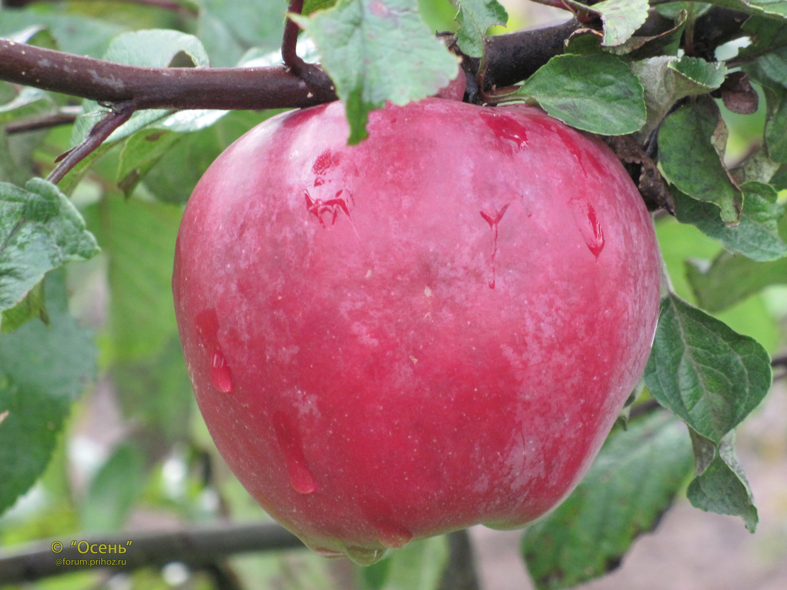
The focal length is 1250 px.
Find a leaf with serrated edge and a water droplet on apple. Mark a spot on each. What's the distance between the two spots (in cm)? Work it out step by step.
Leaf with serrated edge: at (704, 369), depth ≈ 24.6 cm
Water droplet on apple: at (494, 235), depth ≈ 21.2 cm
Difference across the image ≈ 5.1 cm
Depth difference = 24.6 - 21.2 = 3.4 cm
Distance = √(difference across the image² + depth difference²) = √(5.1² + 3.4²) = 6.1 cm
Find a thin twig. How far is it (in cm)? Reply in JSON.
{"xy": [92, 139], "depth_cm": 22.0}
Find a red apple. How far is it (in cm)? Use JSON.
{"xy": [413, 315], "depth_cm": 20.9}
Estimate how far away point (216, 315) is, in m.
0.221
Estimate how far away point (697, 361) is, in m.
0.248
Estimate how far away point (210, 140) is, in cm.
32.6
